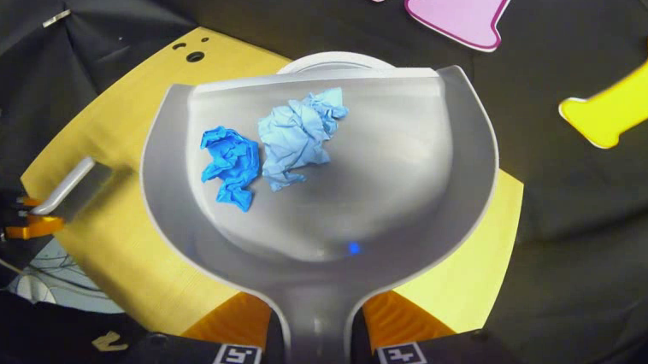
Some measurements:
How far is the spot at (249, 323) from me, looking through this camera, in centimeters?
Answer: 9.1 centimeters
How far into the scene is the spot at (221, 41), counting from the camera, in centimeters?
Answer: 64.7 centimeters
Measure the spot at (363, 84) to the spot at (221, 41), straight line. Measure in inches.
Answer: 27.6 inches
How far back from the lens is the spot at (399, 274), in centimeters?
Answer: 11.0 centimeters
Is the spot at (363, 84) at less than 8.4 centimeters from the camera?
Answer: nope
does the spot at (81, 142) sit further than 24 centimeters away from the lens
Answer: yep
